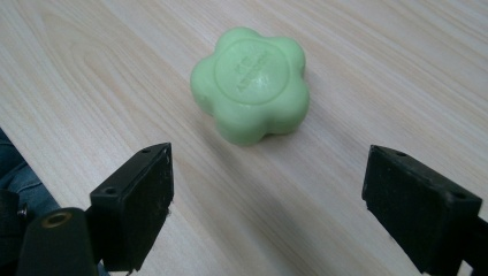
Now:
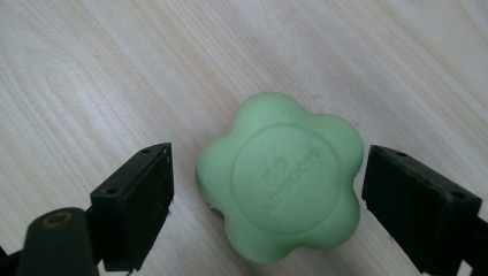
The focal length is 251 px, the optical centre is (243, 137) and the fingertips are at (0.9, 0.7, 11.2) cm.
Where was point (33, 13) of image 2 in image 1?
[71, 16]
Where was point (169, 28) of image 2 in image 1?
[170, 20]
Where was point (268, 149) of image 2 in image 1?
[237, 54]
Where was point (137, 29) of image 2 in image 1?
[148, 22]
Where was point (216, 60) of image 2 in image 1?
[203, 35]
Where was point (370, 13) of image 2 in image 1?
out of view
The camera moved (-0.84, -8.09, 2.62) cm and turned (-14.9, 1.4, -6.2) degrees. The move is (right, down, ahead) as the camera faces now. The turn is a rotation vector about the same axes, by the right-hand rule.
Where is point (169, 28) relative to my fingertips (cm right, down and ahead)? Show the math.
In image 1: (170, 20)
Lens distortion: small
Without the rotation = (170, 20) rotated by (14.9, -1.4, 6.2) degrees = (169, -84)
Shift in y = -84 - 28 = -112 px
Pixels from centre = -84 - 137 = -221 px
Depth = (focal length · move down - pixels from centre · move ahead) / shift = (251 · (-8.09) - (-221) · 2.62) / (-112) = (-2030.59 - (-579.02)) / (-112) = -1451.57 / (-112) = 13.0 cm
Right of the camera = (x - centre x) · depth / focal length = (169 - 243) · 13.0 / 251 = -3.8 cm
Down from the camera = (y - centre y) · depth / focal length = (28 - 137) · 13.0 / 251 = -5.6 cm
Offset = (right, down, depth) - fingertips = (-3.8, -5.6, 13.0) - (0.9, 0.7, 11.2) = (-4.7, -6.3, 1.8) cm
Between the fingers? no
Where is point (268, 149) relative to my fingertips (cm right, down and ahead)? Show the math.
In image 1: (237, 54)
Lens distortion: small
Without the rotation = (237, 54) rotated by (14.9, -1.4, 6.2) degrees = (244, -28)
Shift in y = -28 - 149 = -177 px
Pixels from centre = -28 - 137 = -165 px
Depth = (focal length · move down - pixels from centre · move ahead) / shift = (251 · (-8.09) - (-165) · 2.62) / (-177) = (-2030.59 - (-432.3)) / (-177) = -1598.29 / (-177) = 9.0 cm
Right of the camera = (x - centre x) · depth / focal length = (268 - 243) · 9.0 / 251 = 0.9 cm
Down from the camera = (y - centre y) · depth / focal length = (149 - 137) · 9.0 / 251 = 0.4 cm
Offset = (right, down, depth) - fingertips = (0.9, 0.4, 9.0) - (0.9, 0.7, 11.2) = (0.0, -0.3, -2.2) cm
Between the fingers? yes
